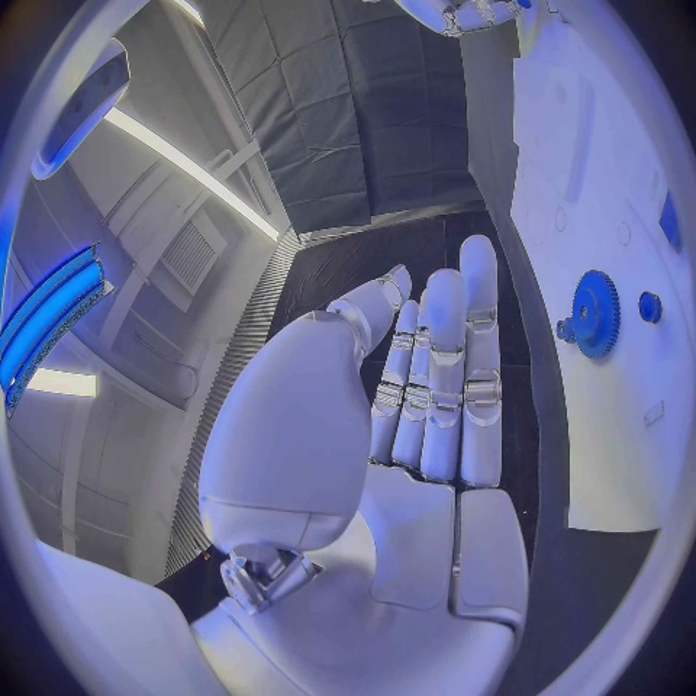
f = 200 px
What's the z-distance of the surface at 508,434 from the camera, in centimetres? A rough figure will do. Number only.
55

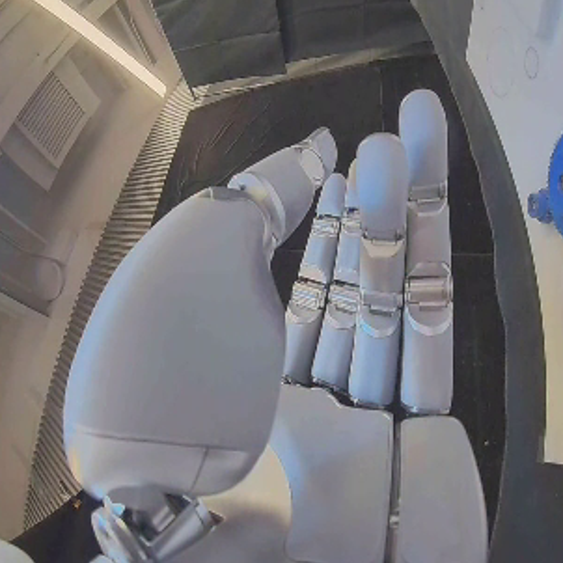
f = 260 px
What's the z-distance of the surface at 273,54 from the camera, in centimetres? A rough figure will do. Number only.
104

